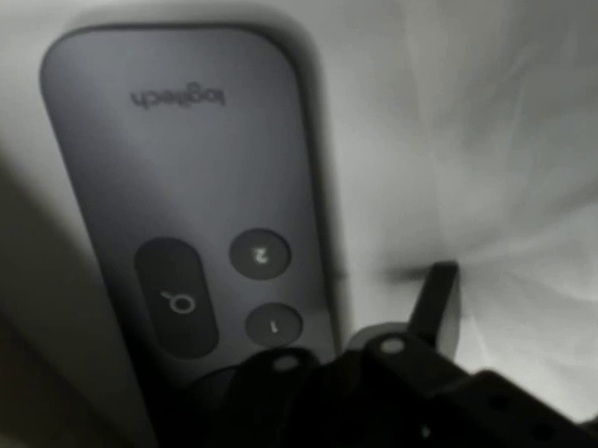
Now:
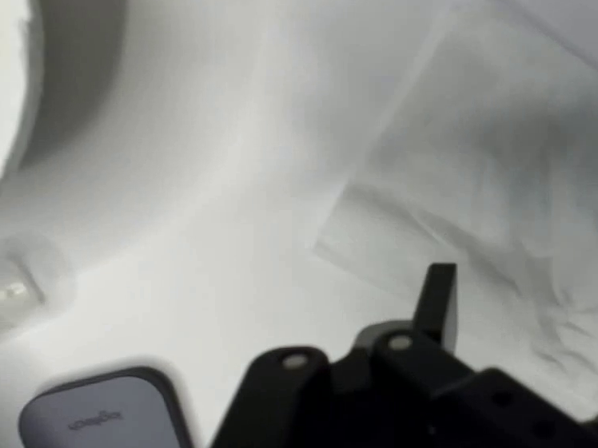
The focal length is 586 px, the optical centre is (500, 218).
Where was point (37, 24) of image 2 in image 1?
out of view
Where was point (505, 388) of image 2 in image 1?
on the gripper
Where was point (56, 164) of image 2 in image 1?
out of view
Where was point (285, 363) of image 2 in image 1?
on the gripper
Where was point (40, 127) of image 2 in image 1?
out of view
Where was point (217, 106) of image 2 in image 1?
out of view
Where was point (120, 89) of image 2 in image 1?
out of view
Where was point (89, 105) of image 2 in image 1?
out of view
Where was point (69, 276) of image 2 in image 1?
out of view
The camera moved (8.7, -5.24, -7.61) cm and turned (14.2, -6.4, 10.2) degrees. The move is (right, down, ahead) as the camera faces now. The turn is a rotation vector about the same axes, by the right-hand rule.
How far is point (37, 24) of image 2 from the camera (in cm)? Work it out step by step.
Same point in image 1: out of view, so can't triangulate
Depth by eye ~ 13.7 cm
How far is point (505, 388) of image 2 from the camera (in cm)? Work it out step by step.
Same point in image 1: it moves with the camera, so can't triangulate
Depth by eye ~ 9.4 cm
